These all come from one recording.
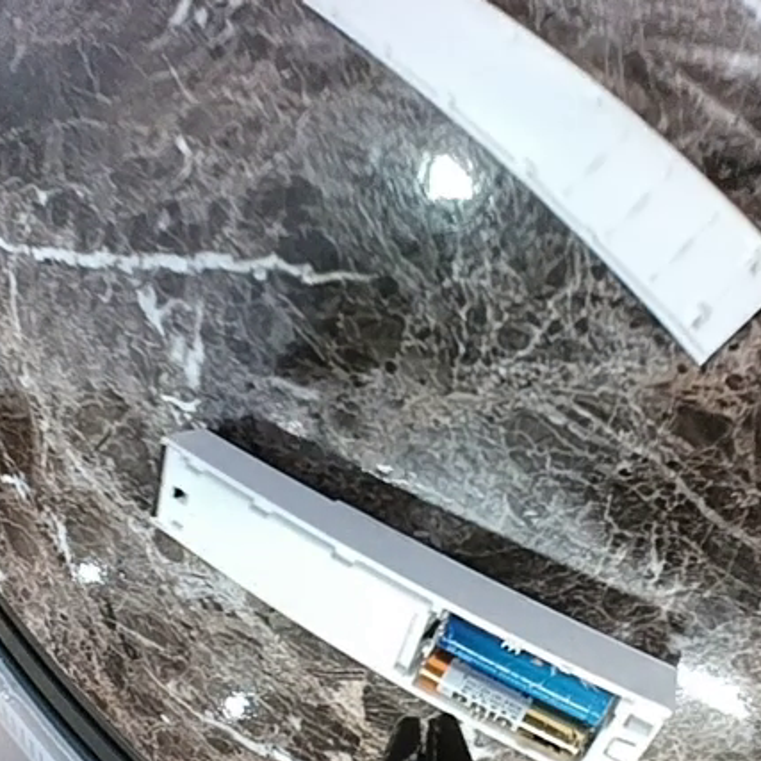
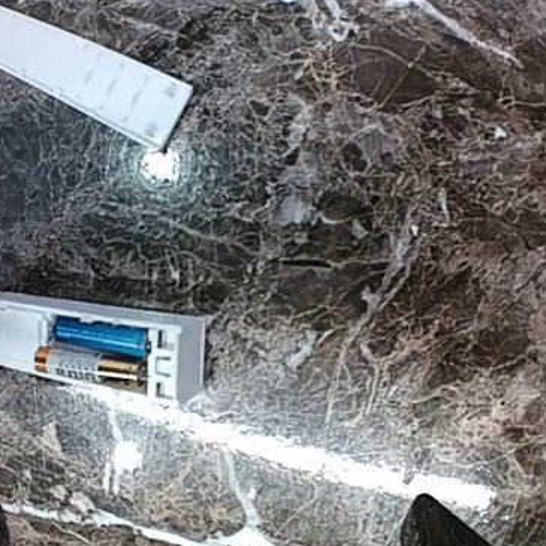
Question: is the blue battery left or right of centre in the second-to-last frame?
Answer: Right

